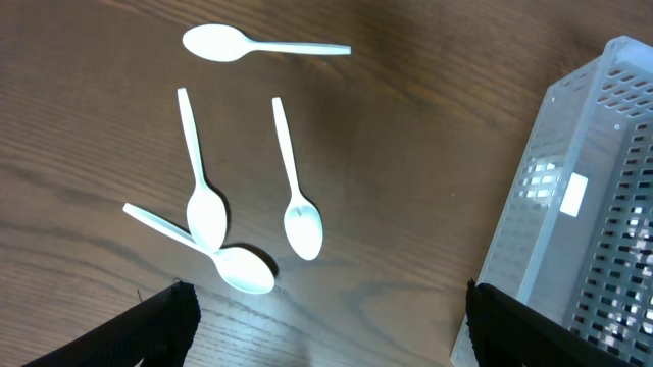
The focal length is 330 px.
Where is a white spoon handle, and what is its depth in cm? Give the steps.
Location: (182, 95)
Endpoints: (181, 87), (200, 183)
Span in the image = sqrt((200 - 181)**2 + (183 - 87)**2) = 98 px
Actual span ~ 10.1 cm
Depth = focal length * actual span / span in the image = 330 * 10.1 / 98 = 34.0 cm
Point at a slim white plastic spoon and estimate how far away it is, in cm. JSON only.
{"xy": [243, 270], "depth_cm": 32.8}
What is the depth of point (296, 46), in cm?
35.0
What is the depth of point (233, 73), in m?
0.343
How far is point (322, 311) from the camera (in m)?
0.337
